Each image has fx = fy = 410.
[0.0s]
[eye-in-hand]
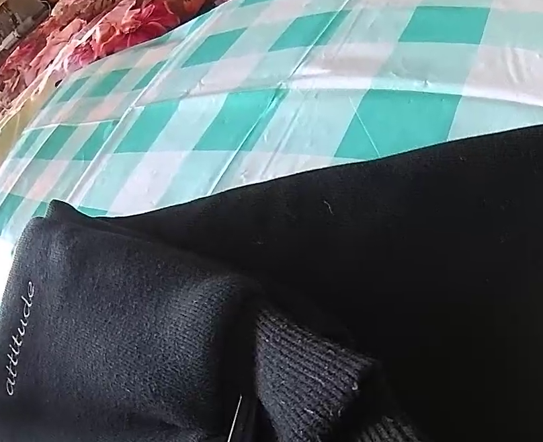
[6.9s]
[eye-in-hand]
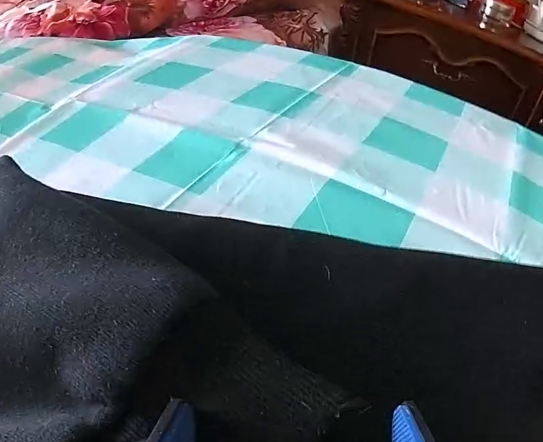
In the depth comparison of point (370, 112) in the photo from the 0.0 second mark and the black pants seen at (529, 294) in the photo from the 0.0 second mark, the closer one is the black pants seen at (529, 294) in the photo from the 0.0 second mark.
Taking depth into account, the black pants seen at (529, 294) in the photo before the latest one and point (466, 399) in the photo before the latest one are 4.3 cm apart.
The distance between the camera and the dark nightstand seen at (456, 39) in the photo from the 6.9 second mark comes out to 79.9 cm.
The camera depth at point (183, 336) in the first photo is 12.6 cm.
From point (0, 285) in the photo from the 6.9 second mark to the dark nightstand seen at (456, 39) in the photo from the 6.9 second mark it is 94.4 cm.
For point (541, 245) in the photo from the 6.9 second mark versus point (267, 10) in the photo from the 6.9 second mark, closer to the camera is point (541, 245) in the photo from the 6.9 second mark.
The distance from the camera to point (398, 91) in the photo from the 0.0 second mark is 22.8 cm.
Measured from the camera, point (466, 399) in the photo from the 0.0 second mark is 11.5 cm away.
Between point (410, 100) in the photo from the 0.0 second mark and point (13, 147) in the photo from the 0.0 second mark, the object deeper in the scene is point (13, 147) in the photo from the 0.0 second mark.
